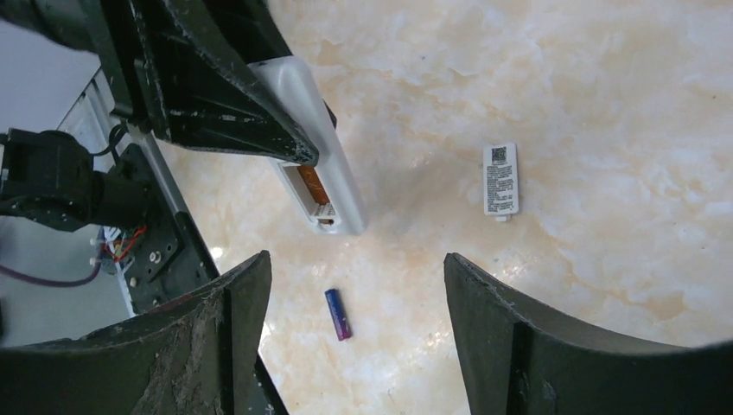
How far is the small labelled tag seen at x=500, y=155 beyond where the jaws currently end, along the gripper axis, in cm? Ignoring sideways offset, the small labelled tag seen at x=500, y=155 is ahead of the fingertips along the tool axis by 13.3 cm.
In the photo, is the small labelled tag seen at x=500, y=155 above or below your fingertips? In the photo, the small labelled tag seen at x=500, y=155 is above the fingertips.
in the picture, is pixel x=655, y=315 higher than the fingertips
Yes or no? No.
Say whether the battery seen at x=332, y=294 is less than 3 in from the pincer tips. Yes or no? No
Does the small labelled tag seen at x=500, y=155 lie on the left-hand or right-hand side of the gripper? With the gripper as reference, the small labelled tag seen at x=500, y=155 sits to the right.
